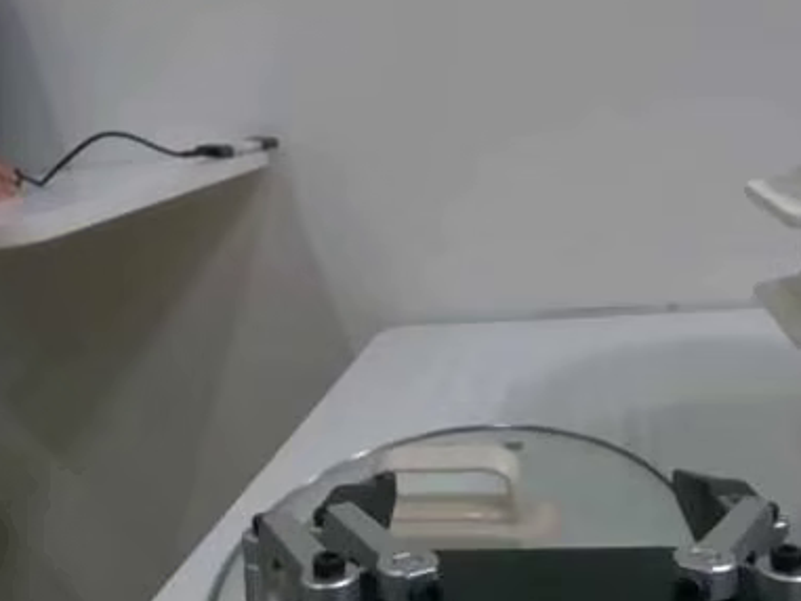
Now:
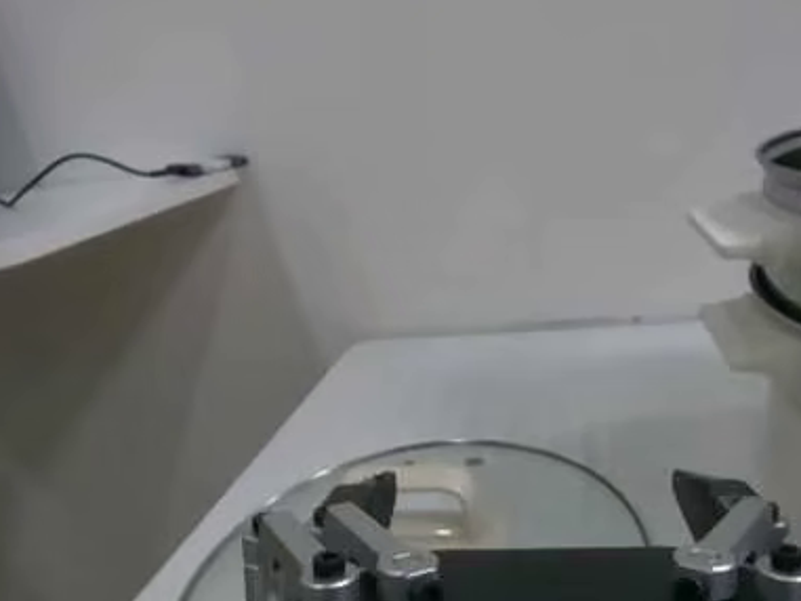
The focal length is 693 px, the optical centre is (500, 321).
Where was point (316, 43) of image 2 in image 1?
[348, 21]
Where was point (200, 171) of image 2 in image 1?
[231, 152]
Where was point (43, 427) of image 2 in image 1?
[70, 411]
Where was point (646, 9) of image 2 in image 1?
out of view
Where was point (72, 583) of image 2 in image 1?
[98, 567]
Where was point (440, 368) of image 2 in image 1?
[472, 353]
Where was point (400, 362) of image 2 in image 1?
[430, 347]
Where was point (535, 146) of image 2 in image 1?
[570, 127]
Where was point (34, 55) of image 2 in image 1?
[66, 35]
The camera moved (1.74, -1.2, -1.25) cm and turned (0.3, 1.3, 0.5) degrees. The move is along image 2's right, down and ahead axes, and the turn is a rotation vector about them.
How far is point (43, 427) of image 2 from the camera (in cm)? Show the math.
In image 1: (70, 411)
Lens distortion: small
With the camera's turn undone = (70, 411) rotated by (-0.3, -1.3, -0.5) degrees = (48, 420)
Shift in y = 420 − 427 = -7 px, too small to triangulate
Estimated depth ≈ 90.8 cm
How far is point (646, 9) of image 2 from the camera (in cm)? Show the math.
In image 1: out of view, so can't triangulate
Estimated depth ≈ 64.1 cm
